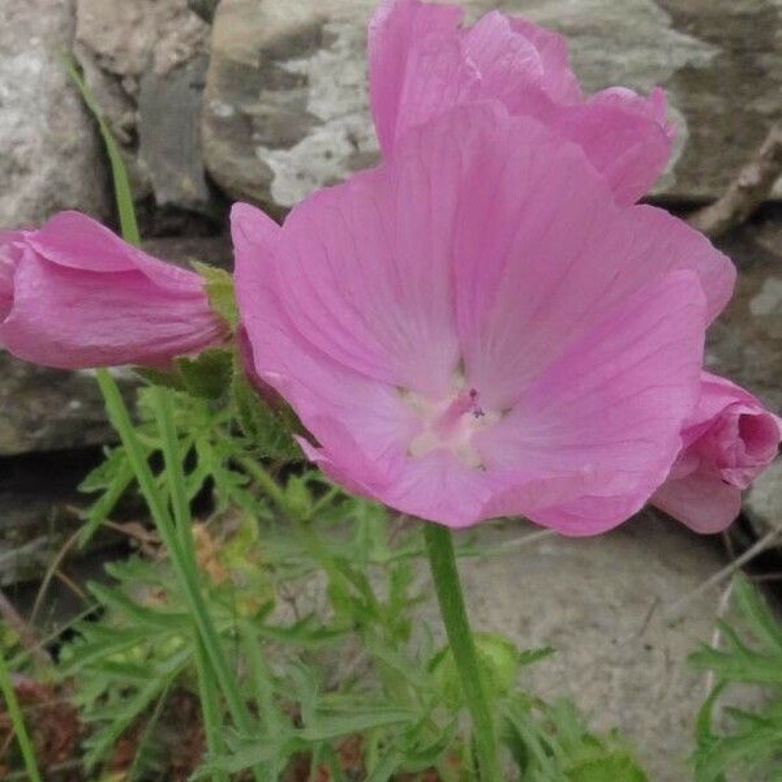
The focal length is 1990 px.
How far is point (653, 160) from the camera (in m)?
0.200
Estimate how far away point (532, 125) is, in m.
0.195
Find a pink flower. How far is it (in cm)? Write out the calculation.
Pixel: (482, 326)
Edge pixels: (236, 263), (697, 385)
Size in pixels = √((697 − 236)² + (385 − 263)²) = 477 px
True size ≈ 4.8 cm
Depth = focal length × true size ÷ size in pixels = 1990 × 4.8 ÷ 477 = 20.0 cm
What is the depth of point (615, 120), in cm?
19.7
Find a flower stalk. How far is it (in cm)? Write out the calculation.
Pixel: (463, 647)
Edge pixels: (434, 524), (494, 780)
Size in pixels = √((494 − 434)² + (780 − 524)²) = 263 px
True size ≈ 2.8 cm
Depth = focal length × true size ÷ size in pixels = 1990 × 2.8 ÷ 263 = 21.2 cm
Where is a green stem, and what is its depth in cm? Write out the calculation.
Pixel: (190, 561)
Edge pixels: (159, 389), (222, 780)
Size in pixels = √((222 − 159)² + (780 − 389)²) = 396 px
True size ≈ 5.2 cm
Depth = focal length × true size ÷ size in pixels = 1990 × 5.2 ÷ 396 = 26.1 cm
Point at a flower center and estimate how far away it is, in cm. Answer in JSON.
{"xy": [450, 425], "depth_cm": 21.6}
